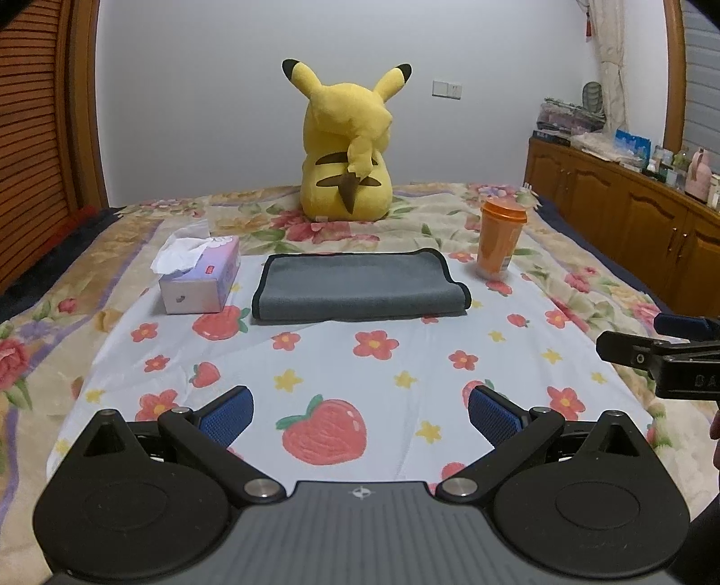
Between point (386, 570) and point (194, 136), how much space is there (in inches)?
77.33

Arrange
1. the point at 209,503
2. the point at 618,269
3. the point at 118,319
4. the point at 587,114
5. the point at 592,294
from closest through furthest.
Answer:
the point at 209,503 < the point at 118,319 < the point at 592,294 < the point at 618,269 < the point at 587,114

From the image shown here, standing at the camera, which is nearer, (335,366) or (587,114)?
(335,366)

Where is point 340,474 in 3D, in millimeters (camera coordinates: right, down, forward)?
(-20, 139, 262)

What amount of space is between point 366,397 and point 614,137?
1.96 metres

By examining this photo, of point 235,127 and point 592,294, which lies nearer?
point 592,294

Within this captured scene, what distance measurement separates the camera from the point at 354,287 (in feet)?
1.60

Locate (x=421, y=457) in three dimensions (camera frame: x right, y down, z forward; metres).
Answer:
(0.052, 0.132, 0.280)

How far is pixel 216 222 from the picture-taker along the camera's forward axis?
2.684ft

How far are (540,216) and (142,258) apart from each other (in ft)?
3.85

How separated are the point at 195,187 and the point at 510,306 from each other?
1779 mm

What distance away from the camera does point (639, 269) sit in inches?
43.12

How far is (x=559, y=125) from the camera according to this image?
1.49 metres

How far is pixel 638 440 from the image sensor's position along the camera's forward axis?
0.212ft

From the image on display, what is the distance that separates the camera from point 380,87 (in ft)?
2.55

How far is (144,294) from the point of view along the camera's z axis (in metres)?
0.48

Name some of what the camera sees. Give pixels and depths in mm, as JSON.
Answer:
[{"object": "yellow plush toy", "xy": [347, 149], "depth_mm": 742}, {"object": "orange lidded cup", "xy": [500, 243], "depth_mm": 530}, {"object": "tissue box", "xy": [200, 275], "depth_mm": 420}, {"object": "white flowered cloth", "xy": [360, 360], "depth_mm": 386}]

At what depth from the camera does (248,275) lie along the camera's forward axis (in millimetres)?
542
